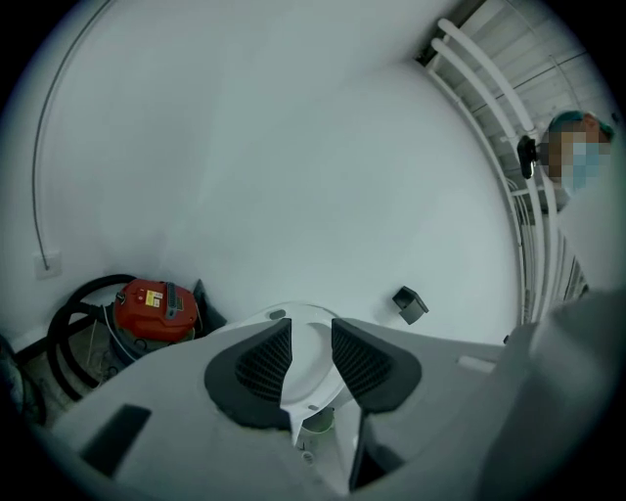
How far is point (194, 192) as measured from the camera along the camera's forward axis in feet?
1.912

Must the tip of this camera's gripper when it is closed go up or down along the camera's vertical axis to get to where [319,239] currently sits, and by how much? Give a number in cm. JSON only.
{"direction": "up", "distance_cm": 9.5}

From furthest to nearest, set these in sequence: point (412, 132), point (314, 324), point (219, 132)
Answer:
point (412, 132)
point (219, 132)
point (314, 324)

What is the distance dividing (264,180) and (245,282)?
48.5 cm

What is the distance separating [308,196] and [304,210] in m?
0.069

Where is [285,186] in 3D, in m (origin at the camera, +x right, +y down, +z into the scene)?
(-0.128, -0.279, 0.630)

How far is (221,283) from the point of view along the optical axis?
2.133ft

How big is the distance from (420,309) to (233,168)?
1.167 meters

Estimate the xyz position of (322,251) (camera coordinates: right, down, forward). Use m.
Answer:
(0.040, 0.017, 0.675)

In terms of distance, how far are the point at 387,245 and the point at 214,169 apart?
0.930 meters

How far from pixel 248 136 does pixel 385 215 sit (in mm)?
777

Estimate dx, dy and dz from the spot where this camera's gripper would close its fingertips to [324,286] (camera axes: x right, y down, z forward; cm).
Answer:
(4.3, 12.9, 58.3)

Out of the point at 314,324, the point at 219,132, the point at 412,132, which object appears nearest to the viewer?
the point at 314,324

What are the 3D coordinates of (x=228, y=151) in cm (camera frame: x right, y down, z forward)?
(-41.1, -47.0, 57.9)

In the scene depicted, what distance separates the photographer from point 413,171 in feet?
2.192

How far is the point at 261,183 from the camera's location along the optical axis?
620 millimetres

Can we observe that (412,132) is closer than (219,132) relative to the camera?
No

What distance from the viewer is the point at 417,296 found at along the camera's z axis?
2.071 ft

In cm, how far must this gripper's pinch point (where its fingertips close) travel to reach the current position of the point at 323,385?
44.4

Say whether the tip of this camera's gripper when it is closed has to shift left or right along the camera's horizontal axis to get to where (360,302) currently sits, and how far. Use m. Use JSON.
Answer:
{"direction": "right", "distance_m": 0.234}

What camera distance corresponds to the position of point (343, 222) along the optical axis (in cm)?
66.8

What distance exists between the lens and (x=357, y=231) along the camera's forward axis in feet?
2.223

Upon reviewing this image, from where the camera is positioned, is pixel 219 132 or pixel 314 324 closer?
pixel 314 324

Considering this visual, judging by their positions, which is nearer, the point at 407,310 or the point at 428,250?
the point at 407,310

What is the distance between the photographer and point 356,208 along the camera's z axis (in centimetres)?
66.6

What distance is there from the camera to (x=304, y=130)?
0.606 meters

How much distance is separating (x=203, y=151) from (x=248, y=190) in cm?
34.8
